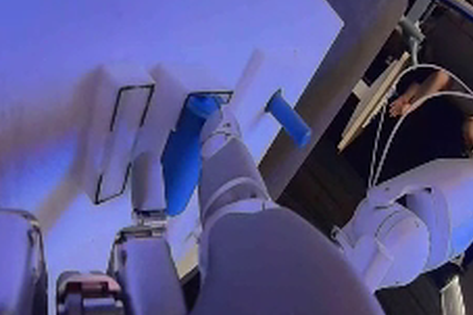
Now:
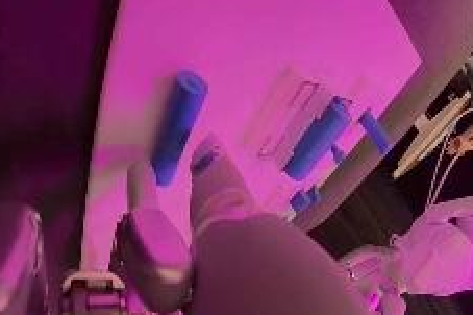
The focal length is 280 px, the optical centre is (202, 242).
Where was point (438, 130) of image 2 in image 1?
[379, 95]
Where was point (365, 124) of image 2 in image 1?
[276, 112]
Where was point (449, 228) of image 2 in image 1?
[397, 211]
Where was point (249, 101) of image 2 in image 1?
[48, 141]
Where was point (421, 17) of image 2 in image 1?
out of view
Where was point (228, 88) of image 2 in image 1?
out of view
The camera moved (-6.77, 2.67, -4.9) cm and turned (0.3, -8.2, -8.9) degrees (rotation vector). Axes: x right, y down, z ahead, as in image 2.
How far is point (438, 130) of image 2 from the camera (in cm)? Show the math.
Match in image 1: (379, 95)
Lens distortion: too large to triangulate
Estimated depth: about 115.5 cm
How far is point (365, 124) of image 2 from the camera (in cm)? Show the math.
Match in image 1: (276, 112)
Lens distortion: too large to triangulate
Estimated depth: about 25.9 cm
